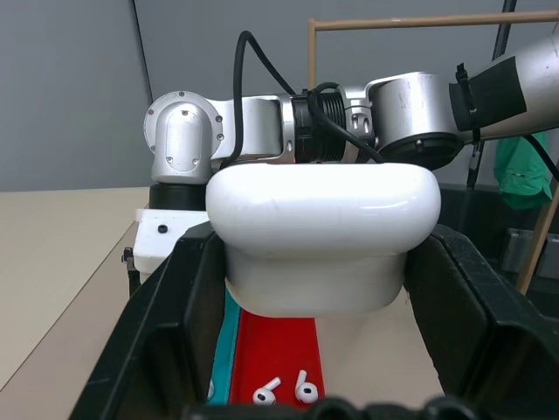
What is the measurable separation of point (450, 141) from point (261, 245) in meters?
0.219

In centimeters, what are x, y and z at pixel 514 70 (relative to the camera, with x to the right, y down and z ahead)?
(16.1, -9.6, 23.2)

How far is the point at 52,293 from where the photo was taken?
408mm

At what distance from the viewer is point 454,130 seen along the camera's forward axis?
24.5 cm

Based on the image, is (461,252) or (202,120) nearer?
(461,252)

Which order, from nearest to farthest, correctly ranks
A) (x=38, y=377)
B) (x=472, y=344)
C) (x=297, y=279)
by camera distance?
(x=472, y=344) → (x=297, y=279) → (x=38, y=377)

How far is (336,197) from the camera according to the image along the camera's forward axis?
7.3 cm

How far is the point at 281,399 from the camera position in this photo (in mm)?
266

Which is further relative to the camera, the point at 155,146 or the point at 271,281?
the point at 155,146

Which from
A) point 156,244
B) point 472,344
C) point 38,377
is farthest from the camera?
point 38,377

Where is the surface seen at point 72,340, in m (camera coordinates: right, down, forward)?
(-0.209, 0.131, 0.343)

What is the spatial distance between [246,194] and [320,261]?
2.6 centimetres

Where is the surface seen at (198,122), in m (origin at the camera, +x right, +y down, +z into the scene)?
(-0.057, -0.063, 0.244)

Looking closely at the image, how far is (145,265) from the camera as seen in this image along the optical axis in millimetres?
206

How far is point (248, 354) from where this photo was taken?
31.0 cm

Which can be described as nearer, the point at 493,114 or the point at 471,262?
the point at 471,262

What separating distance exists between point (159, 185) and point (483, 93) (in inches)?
9.50

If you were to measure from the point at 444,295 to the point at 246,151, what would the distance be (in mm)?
197

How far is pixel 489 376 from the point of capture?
6.3cm

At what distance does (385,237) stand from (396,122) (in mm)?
197

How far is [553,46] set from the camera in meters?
0.223

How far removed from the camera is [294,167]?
0.265 ft

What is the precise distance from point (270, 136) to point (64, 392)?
27.9 centimetres
